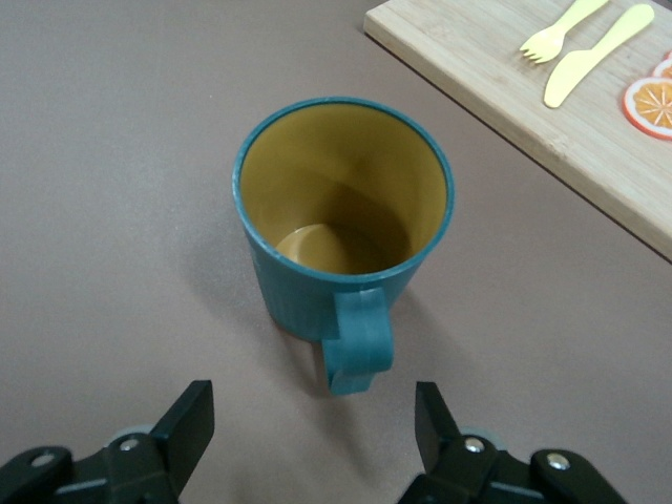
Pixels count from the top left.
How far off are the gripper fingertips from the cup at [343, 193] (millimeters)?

110 mm

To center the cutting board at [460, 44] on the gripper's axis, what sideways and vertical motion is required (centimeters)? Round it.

11 cm to the right, 22 cm up

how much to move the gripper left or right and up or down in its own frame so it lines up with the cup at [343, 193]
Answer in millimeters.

13 mm to the right, 91 mm up

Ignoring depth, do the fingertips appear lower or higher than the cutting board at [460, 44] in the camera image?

lower

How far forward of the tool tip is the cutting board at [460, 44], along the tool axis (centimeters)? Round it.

18 cm

